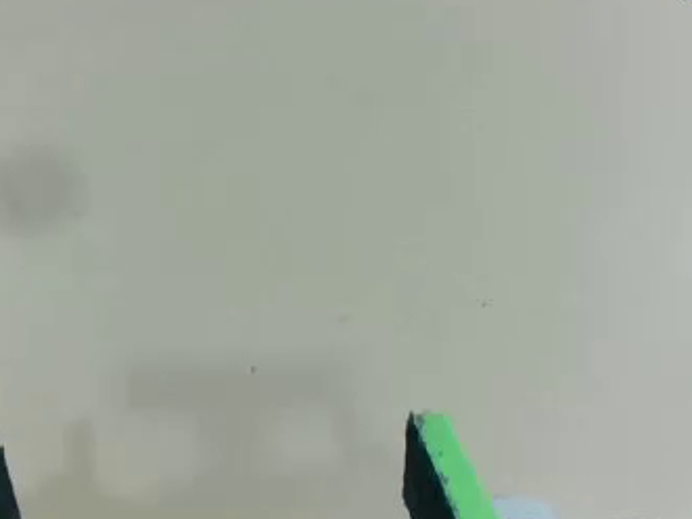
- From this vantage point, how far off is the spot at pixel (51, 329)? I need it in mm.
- 236 mm
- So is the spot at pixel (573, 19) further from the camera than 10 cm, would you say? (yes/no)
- yes
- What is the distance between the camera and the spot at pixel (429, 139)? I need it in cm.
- 28.0 cm
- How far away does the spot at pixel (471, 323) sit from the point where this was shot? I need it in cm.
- 28.2 cm
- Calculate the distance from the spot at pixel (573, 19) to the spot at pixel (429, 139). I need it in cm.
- 9.1 cm
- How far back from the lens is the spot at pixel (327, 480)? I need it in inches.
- 10.3 in
